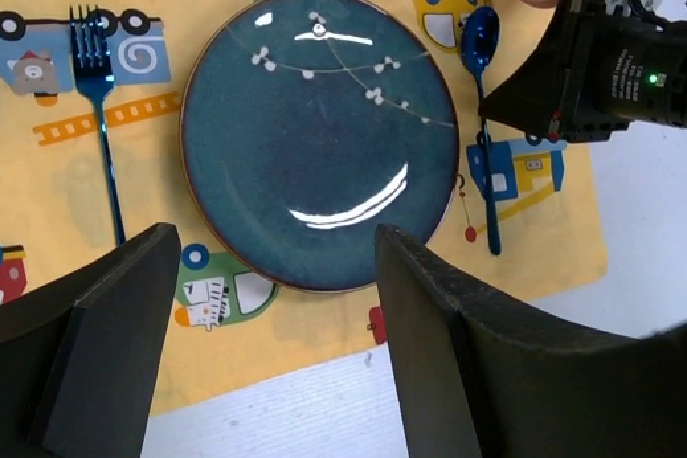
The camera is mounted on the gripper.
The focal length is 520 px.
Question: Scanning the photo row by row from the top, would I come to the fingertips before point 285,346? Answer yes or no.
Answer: Yes

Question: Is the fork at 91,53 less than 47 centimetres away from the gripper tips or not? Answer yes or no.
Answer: Yes

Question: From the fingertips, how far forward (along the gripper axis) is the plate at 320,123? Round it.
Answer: 19 centimetres

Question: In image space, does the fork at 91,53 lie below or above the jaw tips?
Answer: Above

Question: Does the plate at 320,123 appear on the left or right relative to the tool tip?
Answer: Right

